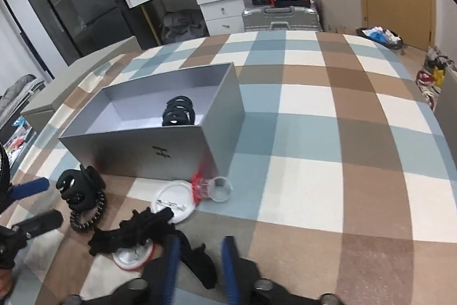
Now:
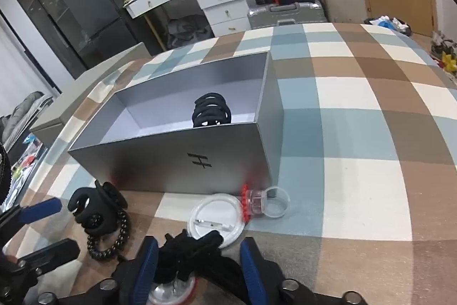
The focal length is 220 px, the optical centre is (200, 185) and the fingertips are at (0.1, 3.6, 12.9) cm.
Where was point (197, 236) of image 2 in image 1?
[156, 211]
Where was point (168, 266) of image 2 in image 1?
[131, 233]
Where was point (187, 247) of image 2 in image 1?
[146, 219]
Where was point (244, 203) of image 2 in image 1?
[194, 188]
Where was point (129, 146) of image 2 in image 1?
[110, 137]
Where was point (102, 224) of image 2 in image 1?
[83, 201]
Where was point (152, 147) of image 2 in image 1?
[128, 139]
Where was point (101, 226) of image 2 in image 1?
[82, 203]
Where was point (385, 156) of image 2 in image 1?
[330, 158]
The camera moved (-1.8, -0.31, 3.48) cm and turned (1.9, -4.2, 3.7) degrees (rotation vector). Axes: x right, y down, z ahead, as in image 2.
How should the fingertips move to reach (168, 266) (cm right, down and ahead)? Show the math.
Same point in image 1: (131, 233)
Lens distortion: small
Corrected for the turn = (131, 233) rotated by (-1.9, 4.2, -3.7) degrees = (151, 243)
Disparity in y = 243 - 266 = -23 px
Pixels from centre = 243 - 185 = 58 px
Depth = (focal length * move down - pixels from centre * move ahead) / disparity = (220 * (-0.31) - 58 * 3.48) / (-23) = (-68.2 - 201.84) / (-23) = -270.04 / (-23) = 11.7 cm
Right of the camera: about -1.8 cm
Down from the camera: about 4.6 cm
From the fingertips = (right, down, depth) - fingertips = (-1.8, 4.6, 11.7) - (0.1, 3.6, 12.9) = (-1.9, 1.0, -1.2) cm
If I closed now, would that point be between the fingertips? yes
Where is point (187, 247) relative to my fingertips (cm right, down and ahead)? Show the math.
Same point in image 1: (146, 219)
Lens distortion: small
Corrected for the turn = (146, 219) rotated by (-1.9, 4.2, -3.7) degrees = (165, 229)
Disparity in x = 165 - 187 = -22 px
Pixels from centre = 165 - 200 = -35 px
Depth = (focal length * move right - pixels from centre * move ahead) / disparity = (220 * (-1.8) - (-35) * 3.48) / (-22) = (-396 - (-121.8)) / (-22) = -274.2 / (-22) = 12.5 cm
Right of the camera = (x - centre x) * depth / focal length = (187 - 200) * 12.5 / 220 = -0.7 cm
Down from the camera = (y - centre y) * depth / focal length = (247 - 185) * 12.5 / 220 = 3.5 cm
From the fingertips = (right, down, depth) - fingertips = (-0.7, 3.5, 12.5) - (0.1, 3.6, 12.9) = (-0.8, -0.1, -0.4) cm
If I closed now, would that point be between the fingertips? yes
